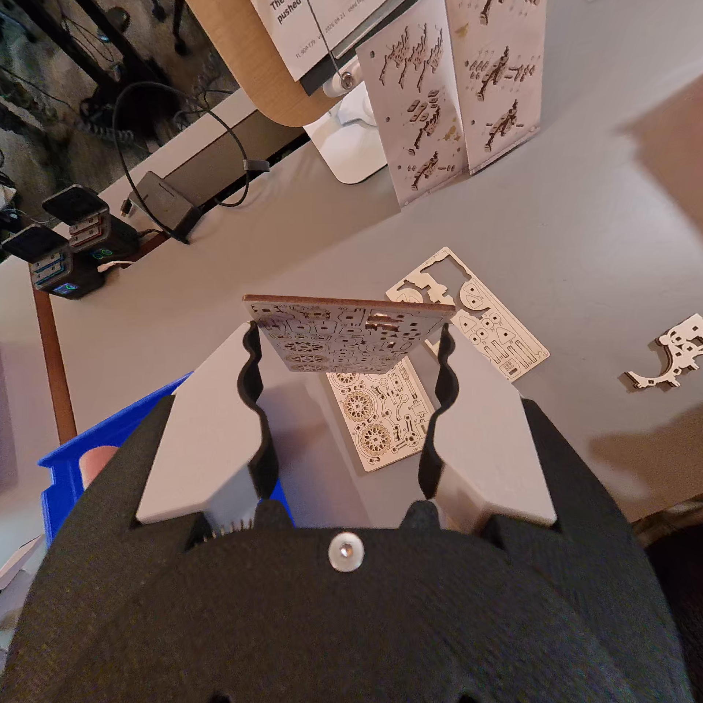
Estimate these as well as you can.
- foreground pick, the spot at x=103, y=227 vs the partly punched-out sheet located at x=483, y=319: the partly punched-out sheet located at x=483, y=319
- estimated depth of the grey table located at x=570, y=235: 31.9 cm
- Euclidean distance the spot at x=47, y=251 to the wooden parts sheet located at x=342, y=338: 56.3 cm
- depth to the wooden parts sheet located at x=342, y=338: 16.1 cm
